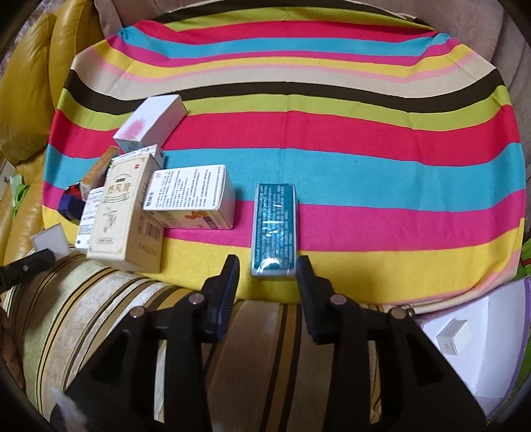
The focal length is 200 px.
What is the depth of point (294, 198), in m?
0.146
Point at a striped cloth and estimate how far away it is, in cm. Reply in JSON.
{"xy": [348, 133], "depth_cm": 21.7}
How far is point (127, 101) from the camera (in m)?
0.306
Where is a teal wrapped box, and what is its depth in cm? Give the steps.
Position in the image: (274, 226)
Edge pixels: (273, 277), (278, 183)
Span in pixels = √((278 - 273)² + (277 - 183)²) = 94 px
Actual span ≈ 6.7 cm
Depth = focal length × actual span / span in pixels = 200 × 6.7 / 94 = 14.3 cm
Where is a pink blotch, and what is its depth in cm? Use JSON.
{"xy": [132, 130], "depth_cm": 20.2}
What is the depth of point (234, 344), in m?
0.095
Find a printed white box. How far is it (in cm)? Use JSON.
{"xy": [189, 193], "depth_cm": 14.3}
